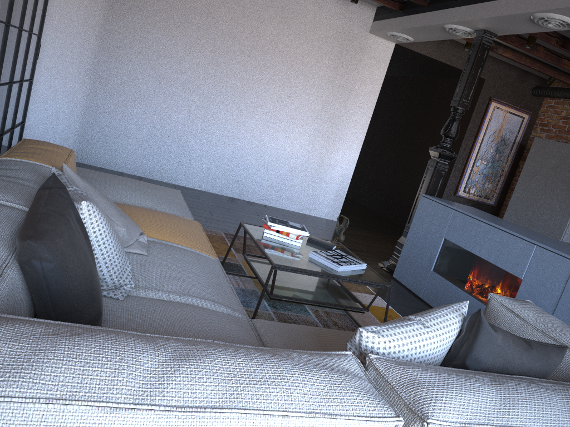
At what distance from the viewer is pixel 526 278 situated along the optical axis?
328 centimetres

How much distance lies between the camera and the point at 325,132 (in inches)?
249

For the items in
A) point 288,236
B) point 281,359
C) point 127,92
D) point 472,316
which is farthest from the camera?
point 127,92

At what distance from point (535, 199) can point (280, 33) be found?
12.2 ft

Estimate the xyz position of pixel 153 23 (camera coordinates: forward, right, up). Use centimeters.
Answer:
(536, -143, 210)

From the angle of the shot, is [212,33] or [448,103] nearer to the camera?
[212,33]

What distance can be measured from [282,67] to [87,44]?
2.18m

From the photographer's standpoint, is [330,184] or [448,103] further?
[448,103]

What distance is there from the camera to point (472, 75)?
4.54 meters

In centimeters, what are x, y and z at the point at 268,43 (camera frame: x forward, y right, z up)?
(579, -19, 204)

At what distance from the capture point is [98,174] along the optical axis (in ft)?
11.1

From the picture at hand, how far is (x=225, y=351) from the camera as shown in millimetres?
1012

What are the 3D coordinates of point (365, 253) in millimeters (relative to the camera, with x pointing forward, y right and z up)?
(5348, 877, -396)

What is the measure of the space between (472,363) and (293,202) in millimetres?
5087

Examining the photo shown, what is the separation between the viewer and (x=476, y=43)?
4.52m

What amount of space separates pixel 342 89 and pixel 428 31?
1344mm

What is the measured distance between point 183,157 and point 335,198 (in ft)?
6.84

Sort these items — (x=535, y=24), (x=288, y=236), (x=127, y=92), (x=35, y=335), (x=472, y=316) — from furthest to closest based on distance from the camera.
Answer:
(x=127, y=92) > (x=535, y=24) > (x=288, y=236) > (x=472, y=316) > (x=35, y=335)

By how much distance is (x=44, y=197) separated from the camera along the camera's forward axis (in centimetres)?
145

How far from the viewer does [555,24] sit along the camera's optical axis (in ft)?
12.4

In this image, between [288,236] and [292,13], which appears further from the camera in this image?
[292,13]

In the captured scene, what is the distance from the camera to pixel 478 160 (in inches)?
280

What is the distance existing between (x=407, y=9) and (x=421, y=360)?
492 centimetres
